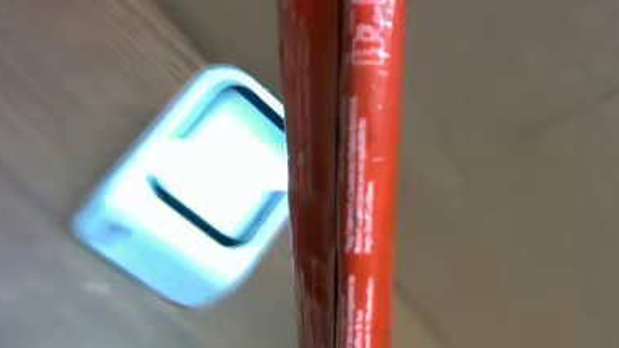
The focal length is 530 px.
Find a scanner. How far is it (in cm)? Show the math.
Pixel: (195, 189)
Opposite edges: (141, 138), (269, 246)
Size in pixels = sqrt((269 - 141)^2 + (246 - 138)^2) = 167 px
Actual size ≈ 9.2 cm
Distance from the camera = focal length * actual size / size in pixels = 530 * 9.2 / 167 = 29.2 cm
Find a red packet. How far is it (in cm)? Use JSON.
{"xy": [341, 147], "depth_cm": 7.8}
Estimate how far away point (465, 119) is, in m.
0.33
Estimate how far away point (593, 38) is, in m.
0.27
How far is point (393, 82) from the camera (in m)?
0.08
